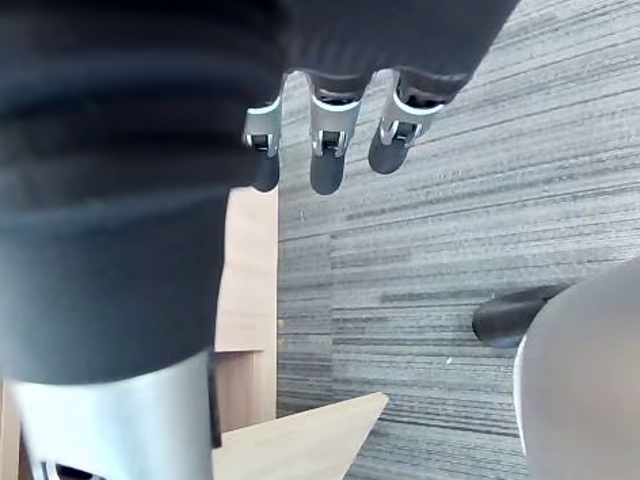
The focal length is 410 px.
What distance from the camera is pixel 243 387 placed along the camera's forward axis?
711 mm

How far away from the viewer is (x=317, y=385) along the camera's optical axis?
2.304 feet

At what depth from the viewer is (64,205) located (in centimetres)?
4.5

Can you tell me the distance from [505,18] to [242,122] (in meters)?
0.054

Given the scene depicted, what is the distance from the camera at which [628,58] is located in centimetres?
58.1

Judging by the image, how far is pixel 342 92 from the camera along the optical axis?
136mm

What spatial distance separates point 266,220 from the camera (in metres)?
0.770

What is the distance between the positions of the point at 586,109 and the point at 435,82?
0.568 metres

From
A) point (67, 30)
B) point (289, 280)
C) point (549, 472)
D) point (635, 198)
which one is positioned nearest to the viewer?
point (67, 30)

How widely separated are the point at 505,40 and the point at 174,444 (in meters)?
0.736

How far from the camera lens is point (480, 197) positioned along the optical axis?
63.3cm

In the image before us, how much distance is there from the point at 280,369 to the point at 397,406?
0.741 feet

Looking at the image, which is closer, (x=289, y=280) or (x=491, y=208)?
(x=491, y=208)

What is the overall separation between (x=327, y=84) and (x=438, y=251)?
0.552 meters

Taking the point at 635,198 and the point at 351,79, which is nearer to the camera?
the point at 351,79

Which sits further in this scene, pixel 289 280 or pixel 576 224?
pixel 289 280

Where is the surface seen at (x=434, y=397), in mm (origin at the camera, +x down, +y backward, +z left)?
(236, -612, -169)

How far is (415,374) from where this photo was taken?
631 mm

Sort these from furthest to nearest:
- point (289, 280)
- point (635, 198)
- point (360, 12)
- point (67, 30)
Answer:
point (289, 280) > point (635, 198) > point (360, 12) > point (67, 30)

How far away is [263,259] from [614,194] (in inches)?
20.03

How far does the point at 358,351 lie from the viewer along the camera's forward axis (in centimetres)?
68.0

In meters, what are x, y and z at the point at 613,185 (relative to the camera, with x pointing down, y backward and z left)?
(-0.065, -0.562, -0.358)

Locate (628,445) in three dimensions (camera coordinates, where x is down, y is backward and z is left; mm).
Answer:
(52, -107, -77)
